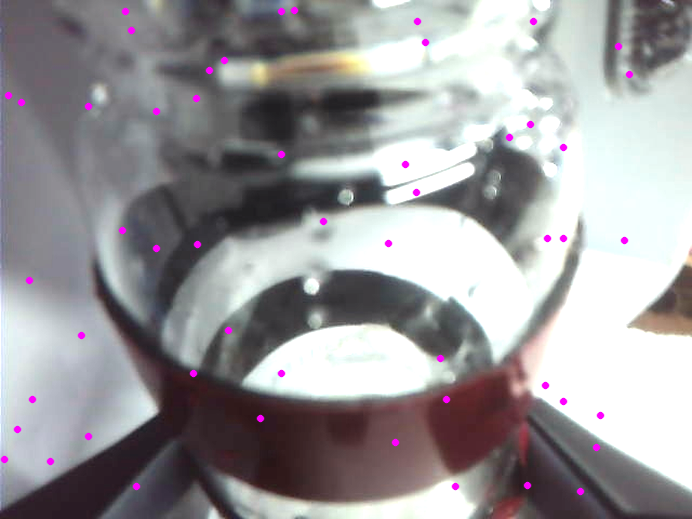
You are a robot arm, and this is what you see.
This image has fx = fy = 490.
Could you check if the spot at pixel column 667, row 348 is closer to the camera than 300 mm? yes
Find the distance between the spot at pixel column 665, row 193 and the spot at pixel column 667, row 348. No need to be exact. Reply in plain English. Straight-line distance, the spot at pixel column 665, row 193 to the spot at pixel column 667, row 348: 75 mm.
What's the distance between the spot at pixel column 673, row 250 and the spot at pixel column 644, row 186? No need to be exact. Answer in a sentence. The distance of the spot at pixel column 673, row 250 from the spot at pixel column 644, row 186 is about 34 mm.
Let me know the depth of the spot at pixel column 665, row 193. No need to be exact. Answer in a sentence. The distance from the camera to the spot at pixel column 665, row 193 is 197 mm.
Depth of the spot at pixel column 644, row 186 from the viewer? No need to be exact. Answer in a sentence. The spot at pixel column 644, row 186 is at a depth of 201 mm.
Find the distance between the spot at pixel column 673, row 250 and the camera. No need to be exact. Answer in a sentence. The spot at pixel column 673, row 250 lies at roughly 212 mm from the camera.
